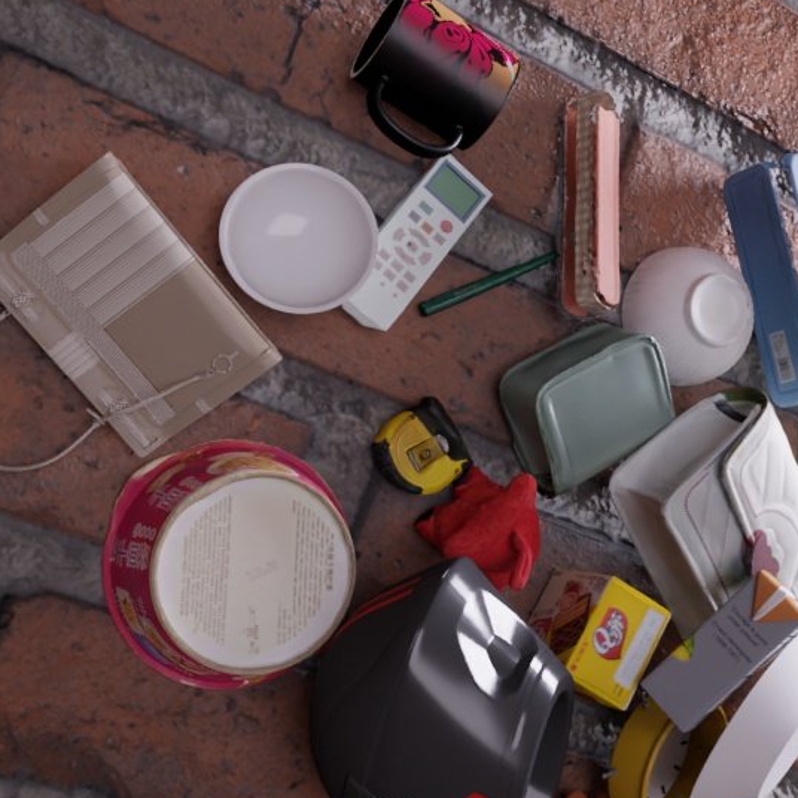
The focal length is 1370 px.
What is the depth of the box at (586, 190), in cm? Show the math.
Opposite edges: (590, 93), (590, 316)
Actual size ≈ 17.8 cm
Size in the image = 316 - 93 = 223 px
Depth = focal length * actual size / size in the image = 1370 * 17.8 / 223 = 109.4 cm
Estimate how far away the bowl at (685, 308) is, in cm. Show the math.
Opposite edges: (685, 247), (685, 387)
Actual size ≈ 11.6 cm
Size in the image = 387 - 247 = 140 px
Depth = focal length * actual size / size in the image = 1370 * 11.6 / 140 = 113.5 cm
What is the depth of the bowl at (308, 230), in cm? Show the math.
Opposite edges: (218, 238), (378, 238)
Actual size ≈ 11.4 cm
Size in the image = 378 - 218 = 160 px
Depth = focal length * actual size / size in the image = 1370 * 11.4 / 160 = 97.6 cm
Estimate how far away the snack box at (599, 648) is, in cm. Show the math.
Opposite edges: (534, 606), (651, 660)
Actual size ≈ 9.8 cm
Size in the image = sqrt((651 - 534)^2 + (660 - 606)^2) = 129 px
Depth = focal length * actual size / size in the image = 1370 * 9.8 / 129 = 104.1 cm
